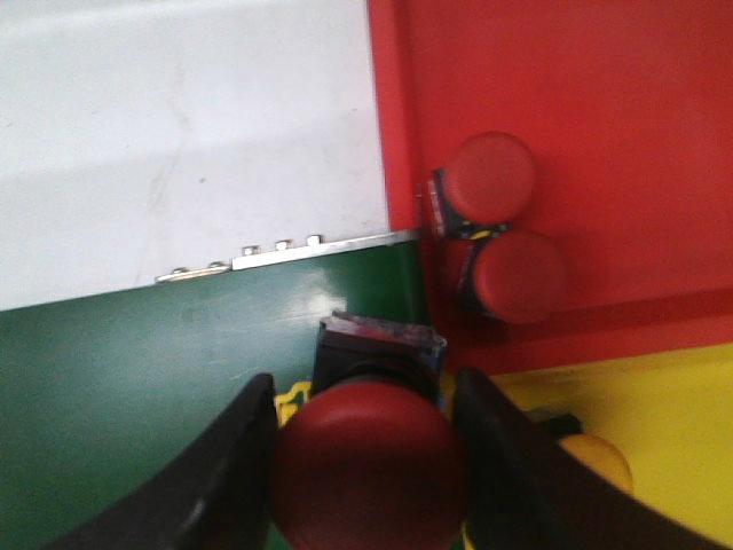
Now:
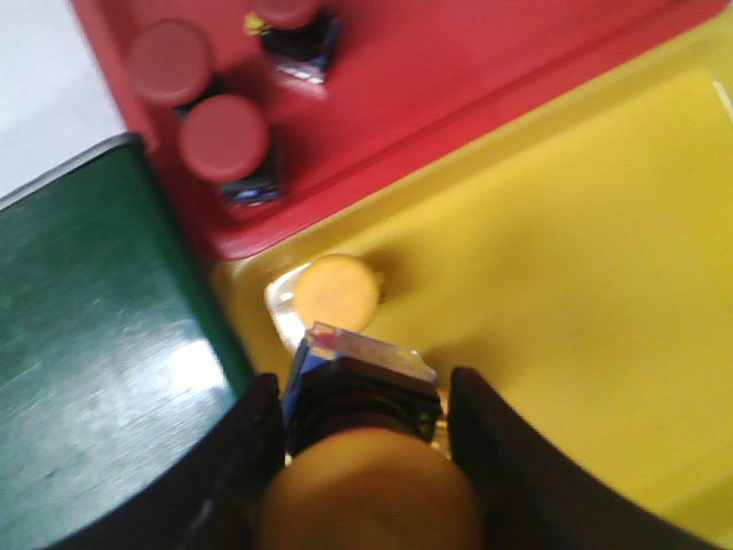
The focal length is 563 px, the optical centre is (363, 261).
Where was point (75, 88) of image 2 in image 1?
[331, 123]
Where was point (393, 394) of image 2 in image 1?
on the gripper
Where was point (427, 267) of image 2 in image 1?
[633, 442]
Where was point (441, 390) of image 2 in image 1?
out of view
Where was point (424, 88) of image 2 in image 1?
[694, 254]
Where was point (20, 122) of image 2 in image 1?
[264, 136]
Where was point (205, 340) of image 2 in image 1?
hidden
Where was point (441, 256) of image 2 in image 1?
[651, 435]
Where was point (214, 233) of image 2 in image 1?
hidden
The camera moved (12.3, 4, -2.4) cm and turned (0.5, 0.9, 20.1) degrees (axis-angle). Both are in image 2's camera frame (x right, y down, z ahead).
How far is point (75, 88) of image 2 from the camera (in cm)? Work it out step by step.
In image 1: (331, 123)
Lens distortion: small
With the camera's turn undone = (331, 123) rotated by (-0.5, -0.9, -20.1) degrees = (278, 149)
Parallax in x = 278 - 75 = 203 px
Pixels from centre = 278 - 363 = -85 px
Depth = (focal length × move right - pixels from centre × move ahead) / parallax = (563 × 12.3 - (-85) × (-2.4)) / 203 = (6924.9 - 204) / 203 = 6720.9 / 203 = 33.1 cm
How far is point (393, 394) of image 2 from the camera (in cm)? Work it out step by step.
In image 1: it moves with the camera, so can't triangulate
Depth ≈ 11.7 cm
